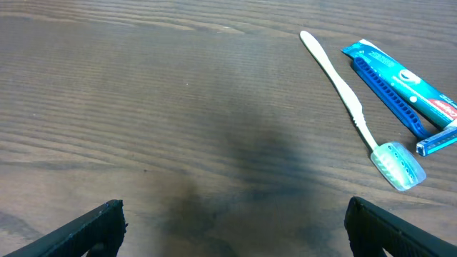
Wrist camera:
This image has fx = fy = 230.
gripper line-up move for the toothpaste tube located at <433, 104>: 17.8 centimeters right; 0.3 centimeters up
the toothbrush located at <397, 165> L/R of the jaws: right
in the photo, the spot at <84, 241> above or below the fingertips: below
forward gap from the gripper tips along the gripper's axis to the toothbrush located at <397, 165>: 7.7 centimeters
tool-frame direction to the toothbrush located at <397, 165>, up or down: down
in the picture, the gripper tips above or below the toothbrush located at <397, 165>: below
